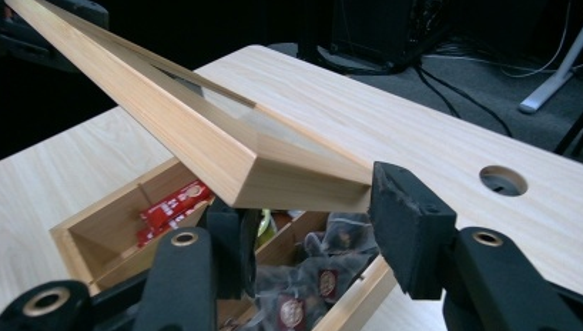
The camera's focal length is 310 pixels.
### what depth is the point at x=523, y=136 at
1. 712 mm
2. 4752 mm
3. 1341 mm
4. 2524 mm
3

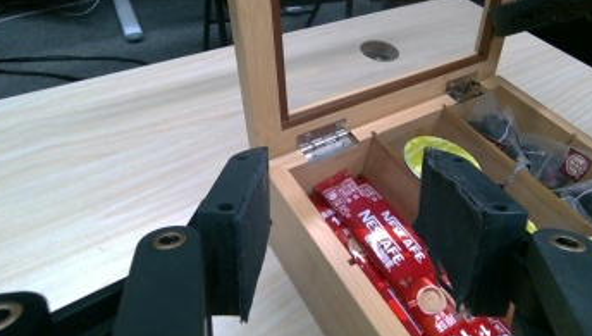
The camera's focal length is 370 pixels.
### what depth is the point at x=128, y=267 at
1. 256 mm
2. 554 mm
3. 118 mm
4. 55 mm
1

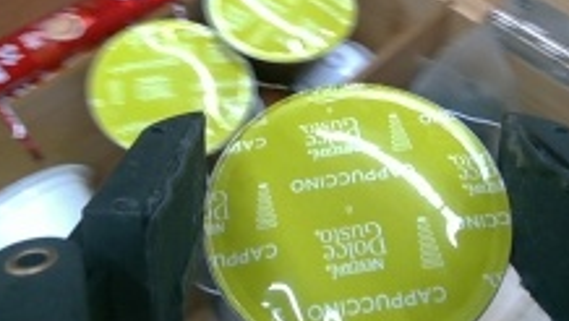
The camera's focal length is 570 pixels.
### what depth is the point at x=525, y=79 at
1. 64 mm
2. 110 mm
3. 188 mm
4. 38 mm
3

